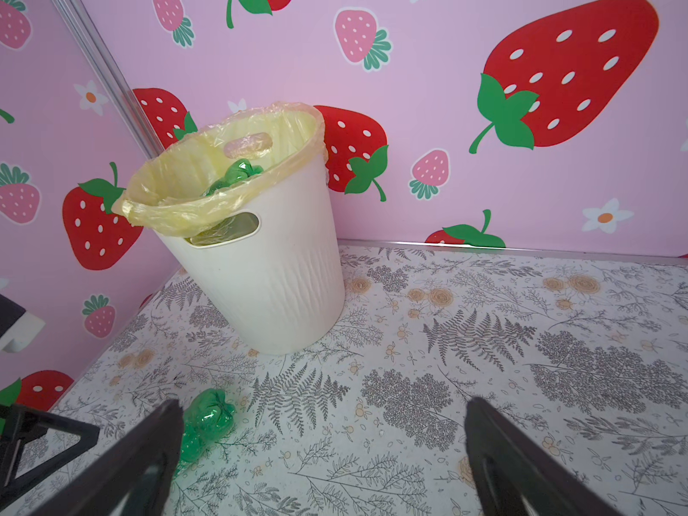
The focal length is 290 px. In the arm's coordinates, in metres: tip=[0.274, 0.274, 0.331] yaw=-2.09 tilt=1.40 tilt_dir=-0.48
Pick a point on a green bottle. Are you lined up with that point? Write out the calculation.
Green bottle: at (207, 424)
Spot straight below the gripper: below the picture
Error right in the picture ≈ -0.215 m
Error up in the picture ≈ 0.132 m
Picture right, in the arm's axes = (cos(yaw), sin(yaw)) = (cos(-2.09), sin(-2.09)) = (-0.496, -0.868)
Picture up, in the arm's axes = (-sin(yaw), cos(yaw)) = (0.868, -0.496)
Move = error right · picture right + error up · picture up = -0.215 · (-0.496, -0.868) + 0.132 · (0.868, -0.496) = (0.221, 0.121) m
Target = tip + move = (0.274, 0.274) + (0.221, 0.121) = (0.495, 0.395) m
Distance to move = √(0.221² + 0.121²) = 0.252 m
Lined up (within 0.02 m)? 0.252 ≥ 0.02, so no
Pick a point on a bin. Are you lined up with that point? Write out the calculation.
Bin: at (274, 286)
Spot straight below the gripper: below the picture
Error right in the picture ≈ -0.100 m
Error up in the picture ≈ 0.239 m
Picture right, in the arm's axes = (cos(yaw), sin(yaw)) = (cos(-2.09), sin(-2.09)) = (-0.496, -0.868)
Picture up, in the arm's axes = (-sin(yaw), cos(yaw)) = (0.868, -0.496)
Move = error right · picture right + error up · picture up = -0.100 · (-0.496, -0.868) + 0.239 · (0.868, -0.496) = (0.257, -0.032) m
Target = tip + move = (0.274, 0.274) + (0.257, -0.032) = (0.531, 0.242) m
Distance to move = √(0.257² + (-0.032)²) = 0.259 m
Lined up (within 0.02 m)? 0.259 ≥ 0.02, so no
